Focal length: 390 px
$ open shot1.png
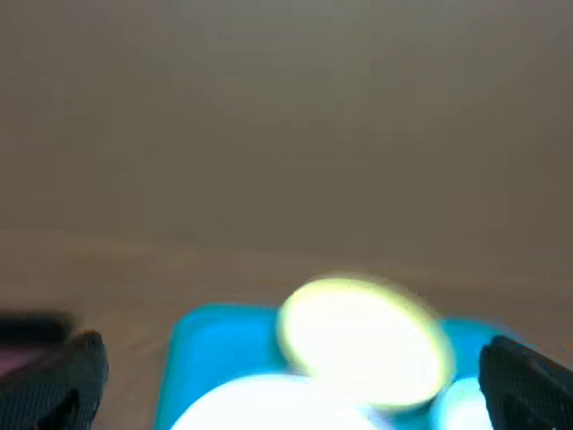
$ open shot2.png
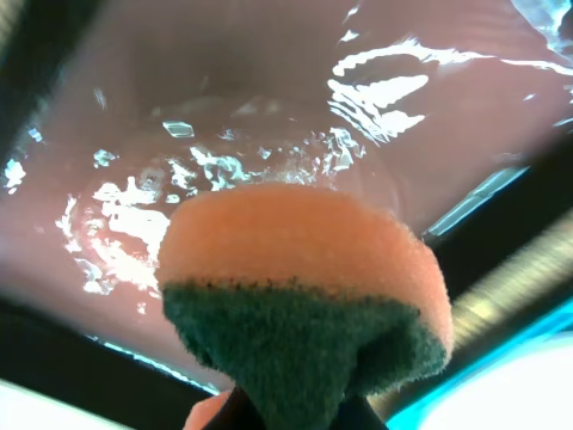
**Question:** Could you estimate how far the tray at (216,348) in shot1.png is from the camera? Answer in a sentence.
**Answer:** It's roughly 40.5 cm from the lens.

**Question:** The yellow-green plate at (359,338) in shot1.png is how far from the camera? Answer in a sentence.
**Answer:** Its depth is about 44.9 cm.

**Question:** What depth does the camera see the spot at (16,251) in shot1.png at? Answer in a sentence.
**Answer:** Its depth is about 51.8 cm.

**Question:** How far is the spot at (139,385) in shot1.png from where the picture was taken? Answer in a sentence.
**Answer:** The camera is 34.6 cm from the spot at (139,385) in shot1.png.

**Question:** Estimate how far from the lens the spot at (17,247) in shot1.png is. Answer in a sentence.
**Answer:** The spot at (17,247) in shot1.png sits about 52.9 cm away.

